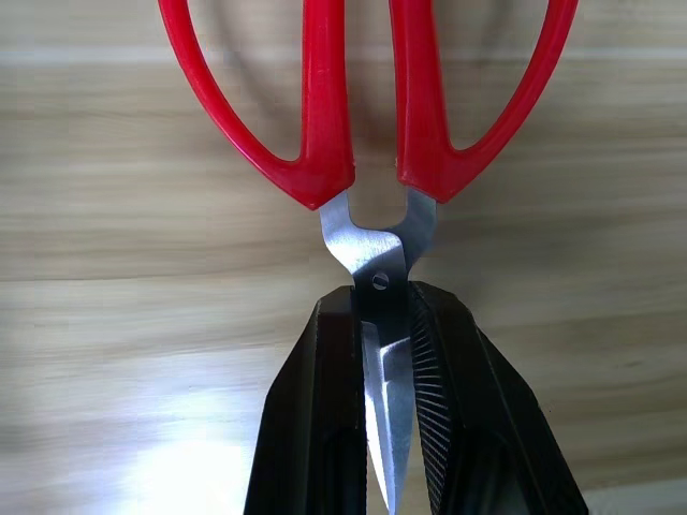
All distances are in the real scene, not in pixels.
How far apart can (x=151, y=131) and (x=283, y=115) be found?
0.117ft

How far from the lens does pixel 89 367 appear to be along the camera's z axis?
12.1cm

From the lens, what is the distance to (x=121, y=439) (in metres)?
0.125

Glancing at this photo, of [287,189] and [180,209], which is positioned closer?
[287,189]

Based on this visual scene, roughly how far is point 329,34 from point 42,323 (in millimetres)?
108

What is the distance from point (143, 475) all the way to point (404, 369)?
90mm

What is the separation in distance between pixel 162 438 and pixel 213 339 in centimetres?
3.5

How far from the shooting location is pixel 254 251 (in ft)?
0.393

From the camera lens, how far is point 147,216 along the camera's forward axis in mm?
116

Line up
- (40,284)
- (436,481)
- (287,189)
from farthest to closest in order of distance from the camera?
(40,284) → (287,189) → (436,481)

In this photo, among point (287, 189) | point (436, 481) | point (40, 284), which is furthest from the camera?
point (40, 284)

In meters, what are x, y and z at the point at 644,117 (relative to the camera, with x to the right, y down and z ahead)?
(0.092, -0.044, 0.127)

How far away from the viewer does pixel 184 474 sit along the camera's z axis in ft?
0.422

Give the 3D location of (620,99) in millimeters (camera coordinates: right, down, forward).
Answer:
(84, -49, 125)

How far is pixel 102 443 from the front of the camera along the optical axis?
0.124m

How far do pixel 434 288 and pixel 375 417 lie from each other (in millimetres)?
35

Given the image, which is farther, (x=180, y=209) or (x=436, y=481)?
(x=180, y=209)

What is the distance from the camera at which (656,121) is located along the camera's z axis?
0.421ft

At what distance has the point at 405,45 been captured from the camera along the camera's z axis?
0.090 metres

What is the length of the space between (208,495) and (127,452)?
2.8 centimetres

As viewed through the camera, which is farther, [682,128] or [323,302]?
[682,128]

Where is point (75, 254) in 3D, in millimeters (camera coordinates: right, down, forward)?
(-74, -2, 115)

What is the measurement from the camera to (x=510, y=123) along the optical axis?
0.311 ft
